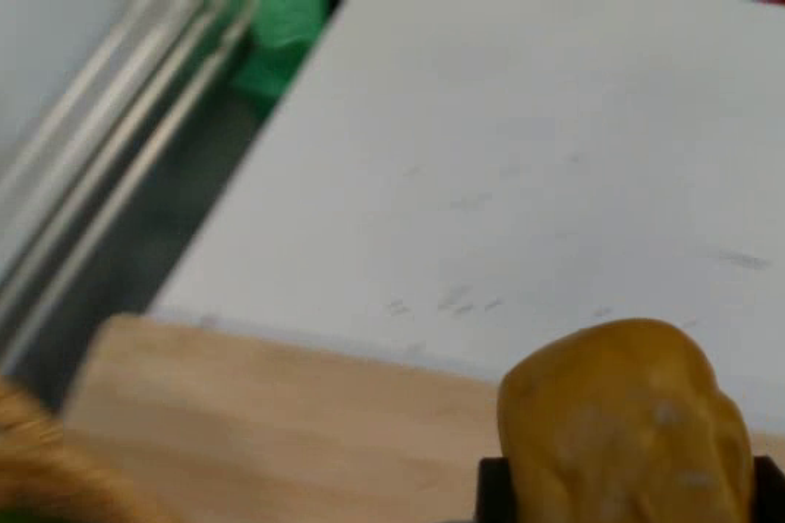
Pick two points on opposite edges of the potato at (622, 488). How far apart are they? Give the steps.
Physical size ~ 4.4 cm
Endpoints: (515, 503), (753, 470)
Size in pixels = sqrt((753 - 515)**2 + (503 - 470)**2) = 240 px
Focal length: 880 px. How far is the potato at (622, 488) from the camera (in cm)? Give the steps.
Depth = focal length * physical size / size in pixels = 880 * 4.4 / 240 = 16.1 cm
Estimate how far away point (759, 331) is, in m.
0.432
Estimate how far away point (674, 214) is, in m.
0.472
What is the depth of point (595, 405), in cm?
16.2
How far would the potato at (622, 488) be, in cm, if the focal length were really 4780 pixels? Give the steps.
Depth = focal length * physical size / size in pixels = 4780 * 4.4 / 240 = 87.6 cm
